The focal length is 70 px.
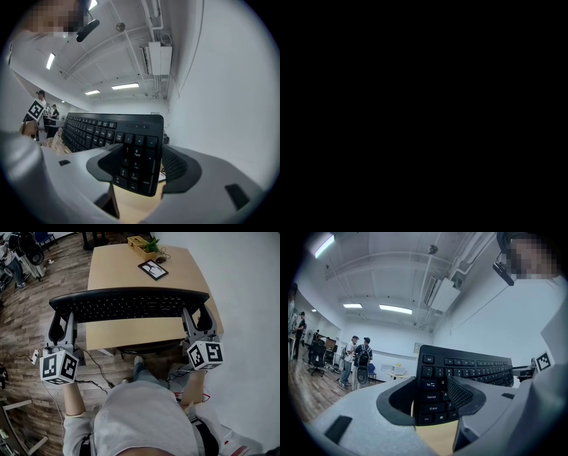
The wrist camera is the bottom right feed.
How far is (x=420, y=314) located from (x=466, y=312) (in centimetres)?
197.4

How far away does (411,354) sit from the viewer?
10.051 ft

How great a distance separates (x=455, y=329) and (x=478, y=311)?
0.74 metres

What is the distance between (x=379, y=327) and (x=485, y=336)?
4117mm

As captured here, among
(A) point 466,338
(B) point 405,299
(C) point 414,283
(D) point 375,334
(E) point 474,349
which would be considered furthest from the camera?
(D) point 375,334

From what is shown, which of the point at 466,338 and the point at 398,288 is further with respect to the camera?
the point at 398,288

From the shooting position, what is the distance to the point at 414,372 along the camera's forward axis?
294.2 centimetres

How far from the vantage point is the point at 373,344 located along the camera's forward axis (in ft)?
8.60

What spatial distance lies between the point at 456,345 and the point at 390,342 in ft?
9.41

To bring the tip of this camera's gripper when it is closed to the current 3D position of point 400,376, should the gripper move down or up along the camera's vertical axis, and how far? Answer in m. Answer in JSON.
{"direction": "down", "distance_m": 0.833}

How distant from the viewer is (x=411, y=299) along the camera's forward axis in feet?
7.16

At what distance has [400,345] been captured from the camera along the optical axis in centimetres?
300.9

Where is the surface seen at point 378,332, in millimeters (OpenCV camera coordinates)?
(-2606, -571, 2810)

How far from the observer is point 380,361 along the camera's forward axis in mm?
2602

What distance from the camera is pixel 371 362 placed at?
245.6 cm

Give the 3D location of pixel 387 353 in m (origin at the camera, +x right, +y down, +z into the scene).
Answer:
(-2.002, 0.436, 2.782)

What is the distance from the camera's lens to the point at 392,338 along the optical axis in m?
2.96

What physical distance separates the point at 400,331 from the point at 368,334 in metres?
1.68

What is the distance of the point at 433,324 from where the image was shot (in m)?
3.22

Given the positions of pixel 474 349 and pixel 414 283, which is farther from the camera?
pixel 414 283

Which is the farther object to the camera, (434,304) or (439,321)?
(439,321)

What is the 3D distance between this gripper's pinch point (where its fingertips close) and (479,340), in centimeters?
113.3

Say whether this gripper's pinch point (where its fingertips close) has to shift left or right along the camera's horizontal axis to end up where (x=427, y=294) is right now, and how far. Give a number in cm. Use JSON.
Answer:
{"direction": "left", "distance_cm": 8.4}

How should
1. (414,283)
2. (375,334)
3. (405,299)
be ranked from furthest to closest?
(375,334)
(405,299)
(414,283)

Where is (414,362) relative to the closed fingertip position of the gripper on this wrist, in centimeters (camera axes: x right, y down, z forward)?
(-77.0, 83.2, 294.5)

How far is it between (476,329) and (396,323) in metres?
3.47

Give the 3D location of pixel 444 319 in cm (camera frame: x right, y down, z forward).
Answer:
(56.2, -95.5, 241.2)
